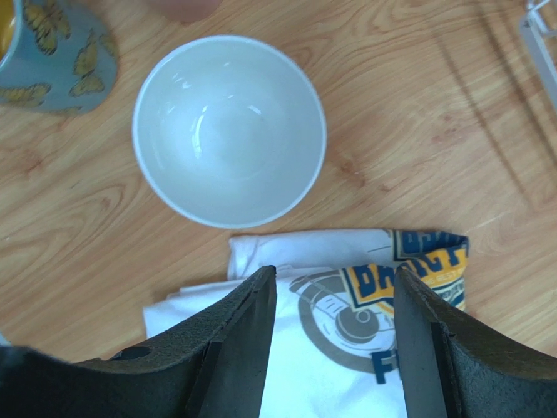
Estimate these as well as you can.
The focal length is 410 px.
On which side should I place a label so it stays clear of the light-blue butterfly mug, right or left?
Right
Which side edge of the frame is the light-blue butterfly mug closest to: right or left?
Left
